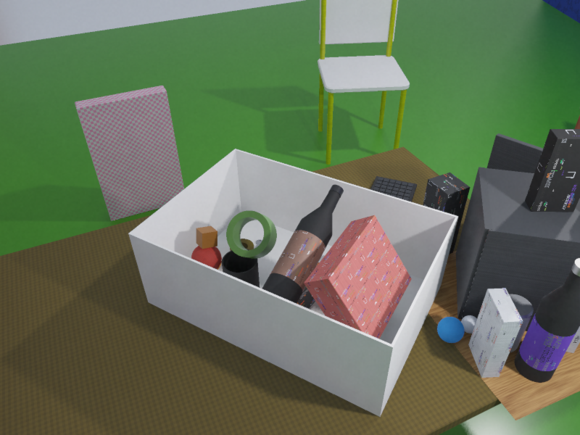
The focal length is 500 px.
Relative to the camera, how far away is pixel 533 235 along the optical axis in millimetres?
964

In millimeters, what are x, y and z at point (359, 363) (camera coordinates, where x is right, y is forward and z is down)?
(126, 904, 266)

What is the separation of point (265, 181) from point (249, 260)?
0.243 m

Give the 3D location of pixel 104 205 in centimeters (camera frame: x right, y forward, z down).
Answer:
(-94.7, 253.8, -6.1)

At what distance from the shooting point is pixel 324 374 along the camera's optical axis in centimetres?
98.4

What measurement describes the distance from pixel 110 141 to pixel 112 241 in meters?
0.960

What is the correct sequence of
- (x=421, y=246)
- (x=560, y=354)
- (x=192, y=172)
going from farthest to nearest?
(x=192, y=172)
(x=421, y=246)
(x=560, y=354)

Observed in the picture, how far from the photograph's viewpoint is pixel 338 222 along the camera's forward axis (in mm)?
1287

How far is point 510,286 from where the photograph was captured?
1.054 meters

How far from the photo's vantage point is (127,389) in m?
1.022

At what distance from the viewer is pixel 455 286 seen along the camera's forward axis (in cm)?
123.1

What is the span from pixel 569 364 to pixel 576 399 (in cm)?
77.0

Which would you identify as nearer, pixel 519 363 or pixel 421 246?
pixel 519 363

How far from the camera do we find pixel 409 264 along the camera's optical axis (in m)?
1.245

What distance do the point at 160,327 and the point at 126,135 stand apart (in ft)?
4.292

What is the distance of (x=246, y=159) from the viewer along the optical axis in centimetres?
132.9

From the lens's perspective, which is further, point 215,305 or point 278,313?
point 215,305
